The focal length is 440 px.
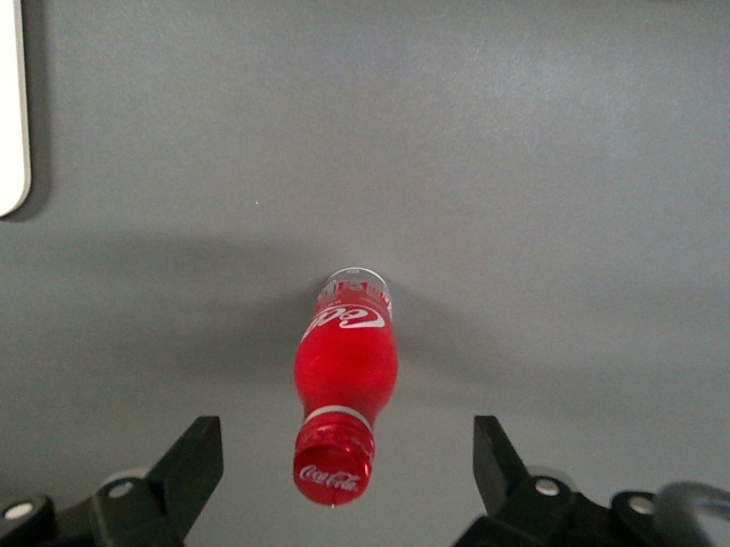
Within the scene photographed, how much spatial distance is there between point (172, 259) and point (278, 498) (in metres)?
0.216

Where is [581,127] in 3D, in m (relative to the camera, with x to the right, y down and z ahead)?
(0.142, -0.099, 0.294)

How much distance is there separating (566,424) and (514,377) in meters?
0.061

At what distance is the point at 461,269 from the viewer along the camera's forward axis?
31.8 centimetres

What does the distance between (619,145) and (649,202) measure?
47mm

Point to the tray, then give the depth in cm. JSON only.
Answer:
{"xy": [10, 114], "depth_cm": 28.6}

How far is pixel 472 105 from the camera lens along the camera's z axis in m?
0.290

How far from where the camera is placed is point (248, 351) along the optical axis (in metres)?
0.333

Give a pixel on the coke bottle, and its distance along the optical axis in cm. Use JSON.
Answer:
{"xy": [347, 382], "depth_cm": 17.4}

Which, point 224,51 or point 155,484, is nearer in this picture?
point 155,484

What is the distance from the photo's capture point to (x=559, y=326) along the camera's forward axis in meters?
0.330

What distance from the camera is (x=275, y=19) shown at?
277 millimetres

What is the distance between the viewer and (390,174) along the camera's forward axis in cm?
30.1

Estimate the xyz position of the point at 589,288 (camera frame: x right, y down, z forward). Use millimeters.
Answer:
(161, 11, 323)

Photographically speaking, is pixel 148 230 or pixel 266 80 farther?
pixel 148 230

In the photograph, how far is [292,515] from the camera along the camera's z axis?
0.371 m

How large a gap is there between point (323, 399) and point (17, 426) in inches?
13.03

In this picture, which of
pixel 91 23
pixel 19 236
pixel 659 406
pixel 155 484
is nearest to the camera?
pixel 155 484

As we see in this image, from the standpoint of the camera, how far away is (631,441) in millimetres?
355
